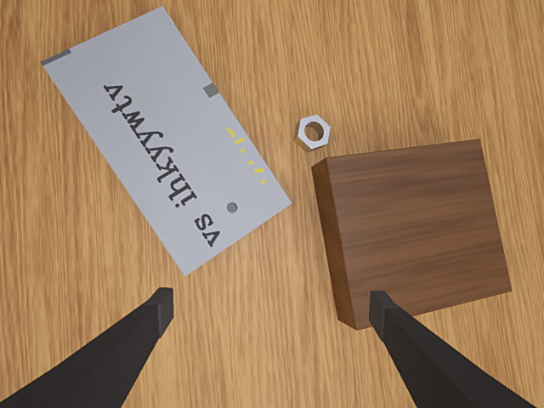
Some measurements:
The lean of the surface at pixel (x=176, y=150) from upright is 90 deg.
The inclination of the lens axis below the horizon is 76 deg.
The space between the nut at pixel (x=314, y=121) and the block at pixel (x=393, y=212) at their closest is 1 cm.
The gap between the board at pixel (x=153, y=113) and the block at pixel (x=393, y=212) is 2 cm.
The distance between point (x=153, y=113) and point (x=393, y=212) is 15 cm.
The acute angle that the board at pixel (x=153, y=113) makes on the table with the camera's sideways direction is 56 deg.
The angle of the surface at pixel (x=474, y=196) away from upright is 90 deg.
